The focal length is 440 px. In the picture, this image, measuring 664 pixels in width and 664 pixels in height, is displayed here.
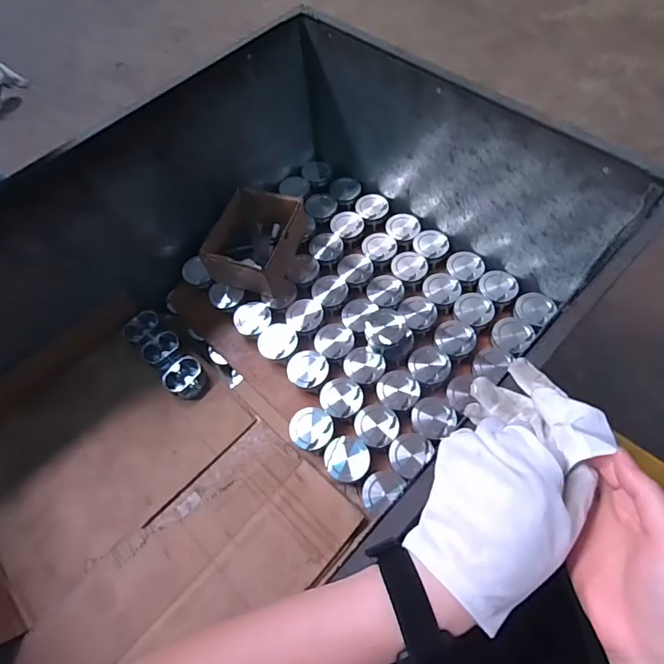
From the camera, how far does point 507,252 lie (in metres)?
0.858

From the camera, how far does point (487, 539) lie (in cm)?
27.0

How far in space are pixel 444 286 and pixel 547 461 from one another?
631mm

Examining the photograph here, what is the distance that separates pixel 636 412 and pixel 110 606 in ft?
4.106

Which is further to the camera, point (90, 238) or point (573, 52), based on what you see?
point (573, 52)

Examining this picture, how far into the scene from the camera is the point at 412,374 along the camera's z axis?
2.642ft

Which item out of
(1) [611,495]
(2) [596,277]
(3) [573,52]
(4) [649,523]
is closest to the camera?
(4) [649,523]

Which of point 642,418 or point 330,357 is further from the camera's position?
point 642,418

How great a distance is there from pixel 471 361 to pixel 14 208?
835mm

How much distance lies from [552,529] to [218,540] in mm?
609

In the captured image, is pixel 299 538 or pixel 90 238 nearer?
pixel 299 538

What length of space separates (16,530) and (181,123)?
0.769 meters

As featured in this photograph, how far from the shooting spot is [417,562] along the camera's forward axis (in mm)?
278

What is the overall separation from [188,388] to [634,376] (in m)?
1.130

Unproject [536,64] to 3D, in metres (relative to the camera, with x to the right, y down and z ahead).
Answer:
(0.828, -1.086, 1.779)

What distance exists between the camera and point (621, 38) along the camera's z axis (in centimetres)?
176.1

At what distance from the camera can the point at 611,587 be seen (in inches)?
10.62

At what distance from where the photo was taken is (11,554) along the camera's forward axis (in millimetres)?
751

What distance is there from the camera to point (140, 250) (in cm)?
90.8

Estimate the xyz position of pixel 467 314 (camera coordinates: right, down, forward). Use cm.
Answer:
(26.5, -3.4, 86.1)

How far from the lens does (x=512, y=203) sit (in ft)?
2.507

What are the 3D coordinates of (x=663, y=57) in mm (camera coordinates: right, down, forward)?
(1303, -1077, 1722)

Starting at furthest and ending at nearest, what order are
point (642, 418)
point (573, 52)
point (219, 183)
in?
point (573, 52) → point (642, 418) → point (219, 183)
